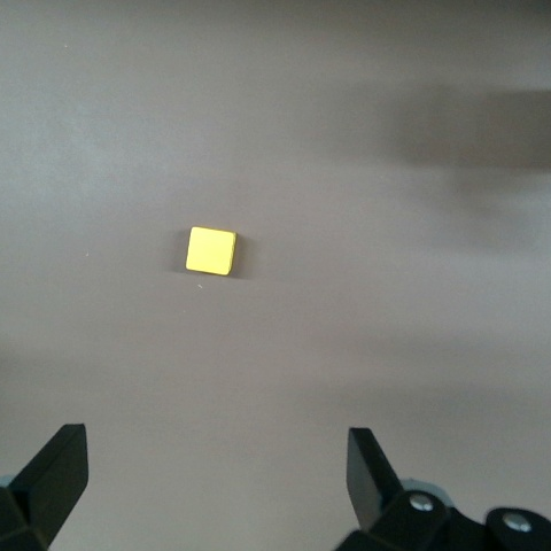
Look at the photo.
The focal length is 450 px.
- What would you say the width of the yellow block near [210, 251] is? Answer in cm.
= 5.3
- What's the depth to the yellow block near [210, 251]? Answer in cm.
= 51.4
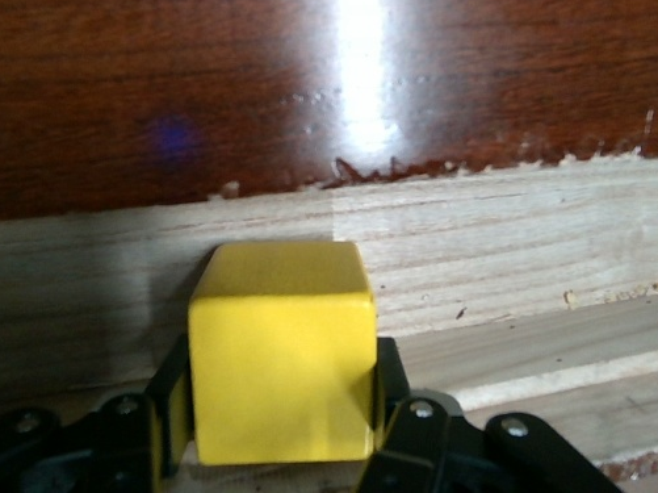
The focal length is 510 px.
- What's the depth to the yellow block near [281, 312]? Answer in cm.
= 13.1
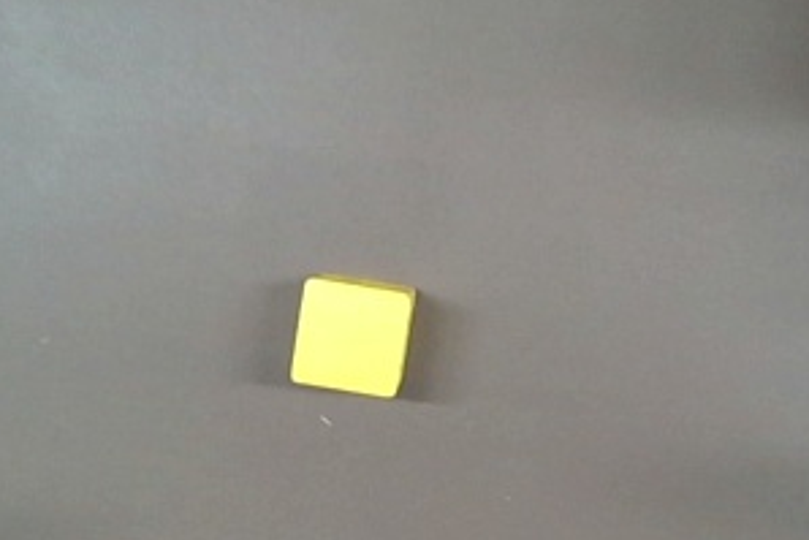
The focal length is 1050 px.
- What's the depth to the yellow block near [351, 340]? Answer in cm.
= 48.6
